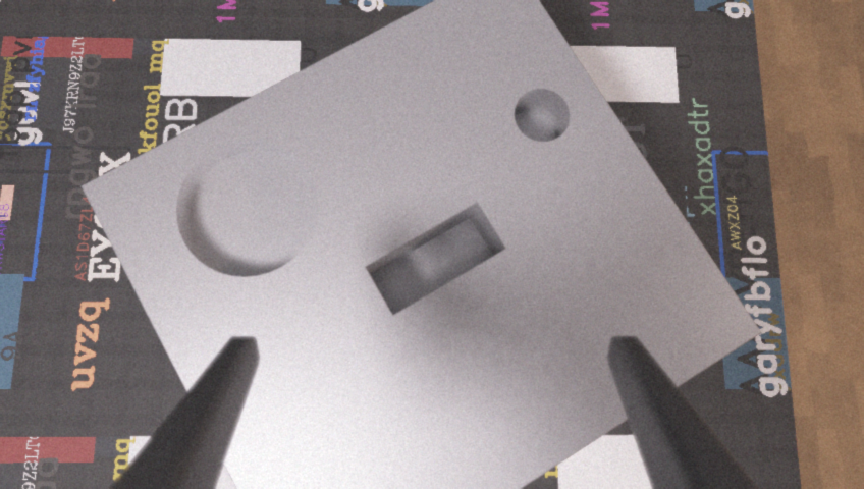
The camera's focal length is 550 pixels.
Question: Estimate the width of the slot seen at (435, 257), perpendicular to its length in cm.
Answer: About 1.9 cm

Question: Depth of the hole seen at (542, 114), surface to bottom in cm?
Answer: About 2.1 cm

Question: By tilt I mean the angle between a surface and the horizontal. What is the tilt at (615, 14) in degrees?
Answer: About 0 degrees

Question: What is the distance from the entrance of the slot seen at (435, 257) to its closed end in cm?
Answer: About 2.7 cm

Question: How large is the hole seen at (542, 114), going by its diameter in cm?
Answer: About 2.0 cm

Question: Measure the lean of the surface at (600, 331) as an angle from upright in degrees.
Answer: About 90 degrees

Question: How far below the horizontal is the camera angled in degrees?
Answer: About 81 degrees

